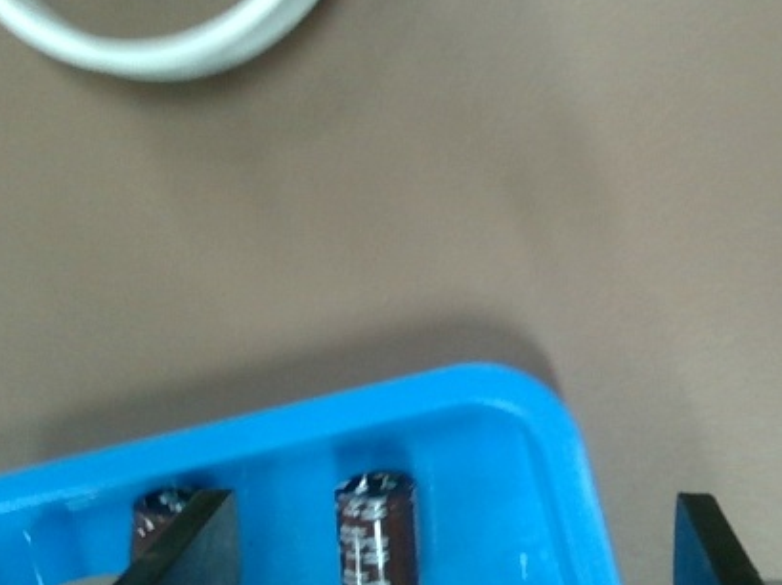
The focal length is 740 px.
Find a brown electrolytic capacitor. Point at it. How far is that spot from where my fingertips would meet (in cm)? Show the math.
Where the fingertips would meet: pixel (456, 532), depth ≈ 16.4 cm
Brown electrolytic capacitor: pixel (375, 547), depth ≈ 24.2 cm
Forward = object depth − fingertip depth = 24.2 − 16.4 = 7.8 cm
Right of the fingertips ≈ -3.2 cm
Down from the fingertips ≈ 3.5 cm
Distance = √(forward² + right² + down²) = √(7.8² + (-3.2)² + 3.5²) = 9.1 cm
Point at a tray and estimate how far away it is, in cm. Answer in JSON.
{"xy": [526, 475], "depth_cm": 28.2}
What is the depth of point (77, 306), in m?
0.30
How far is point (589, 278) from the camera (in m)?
0.28
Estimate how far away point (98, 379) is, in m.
0.30
